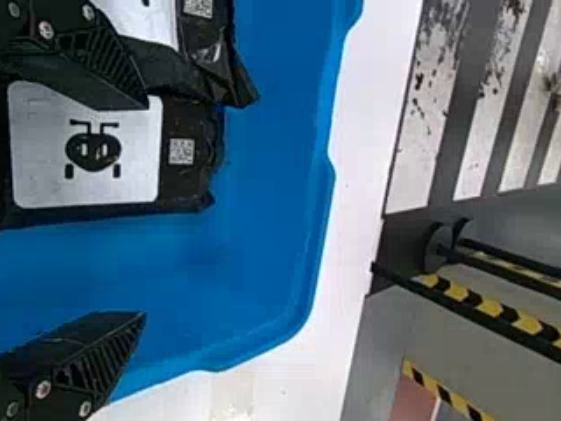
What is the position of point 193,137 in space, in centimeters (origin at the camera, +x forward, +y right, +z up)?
(19.6, -4.5, 3.8)

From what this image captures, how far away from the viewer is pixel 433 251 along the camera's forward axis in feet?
7.470

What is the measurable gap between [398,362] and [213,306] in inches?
99.74

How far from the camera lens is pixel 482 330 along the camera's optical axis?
6.864 feet

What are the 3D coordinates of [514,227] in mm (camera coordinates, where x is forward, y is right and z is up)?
(3293, 2051, -146)

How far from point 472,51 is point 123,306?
2.226 m

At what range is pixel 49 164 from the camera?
0.553 feet

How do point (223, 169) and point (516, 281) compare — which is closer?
point (223, 169)

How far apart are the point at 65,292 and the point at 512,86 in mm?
2845

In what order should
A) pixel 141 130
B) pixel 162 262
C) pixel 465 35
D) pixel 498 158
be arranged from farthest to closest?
pixel 498 158 > pixel 465 35 > pixel 162 262 > pixel 141 130

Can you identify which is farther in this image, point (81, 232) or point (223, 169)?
point (223, 169)

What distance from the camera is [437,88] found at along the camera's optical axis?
1836mm

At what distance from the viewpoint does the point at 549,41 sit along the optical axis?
2579 mm

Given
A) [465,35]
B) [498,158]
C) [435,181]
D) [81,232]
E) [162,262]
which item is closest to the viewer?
[81,232]

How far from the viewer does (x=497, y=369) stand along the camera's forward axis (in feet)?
6.726

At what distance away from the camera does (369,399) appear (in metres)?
2.342

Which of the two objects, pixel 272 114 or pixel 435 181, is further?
pixel 435 181

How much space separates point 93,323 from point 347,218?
27.3 cm

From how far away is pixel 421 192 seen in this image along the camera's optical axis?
2.038 m

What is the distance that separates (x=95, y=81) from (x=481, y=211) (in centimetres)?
295.5

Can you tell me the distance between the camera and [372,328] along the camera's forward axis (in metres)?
2.110

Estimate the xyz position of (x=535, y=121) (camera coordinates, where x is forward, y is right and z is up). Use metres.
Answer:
(2.875, 1.958, 0.682)

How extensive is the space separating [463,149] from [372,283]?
974 mm
